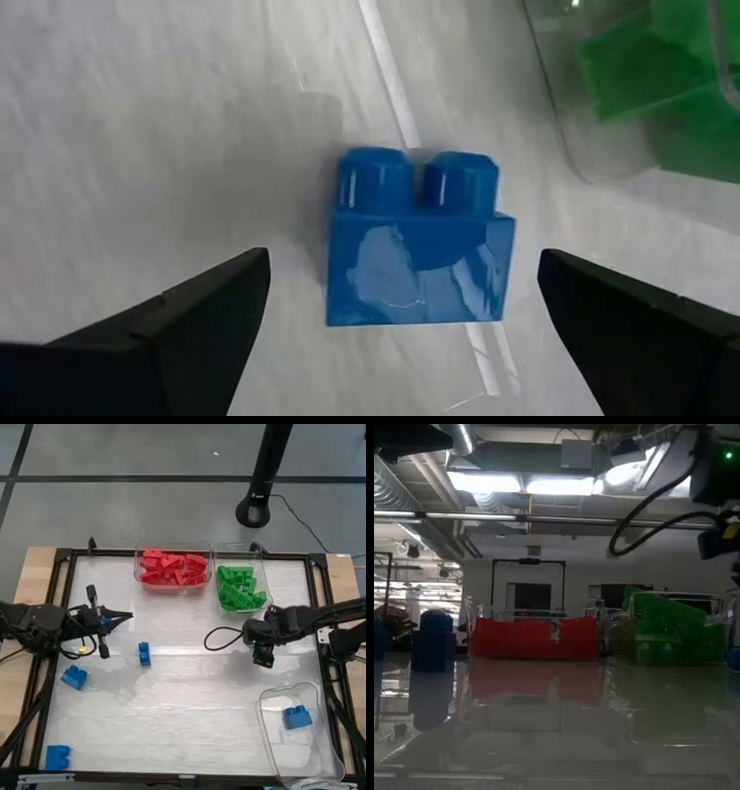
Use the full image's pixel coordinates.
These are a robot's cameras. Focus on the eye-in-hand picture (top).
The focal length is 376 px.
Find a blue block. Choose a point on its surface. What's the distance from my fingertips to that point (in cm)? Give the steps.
Where the fingertips would meet: pixel (404, 270), depth ≈ 10.9 cm
Blue block: pixel (418, 236), depth ≈ 13.2 cm
Ahead = object depth - fingertip depth = 13.2 - 10.9 = 2.3 cm
Right of the fingertips ≈ 0.7 cm
Down from the fingertips ≈ -0.8 cm
Total distance = sqrt(ahead^2 + right^2 + down^2) = sqrt(2.3^2 + 0.7^2 + (-0.8)^2) = 2.5 cm
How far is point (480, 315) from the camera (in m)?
0.14
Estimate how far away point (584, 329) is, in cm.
8.9
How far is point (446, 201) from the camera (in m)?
0.14
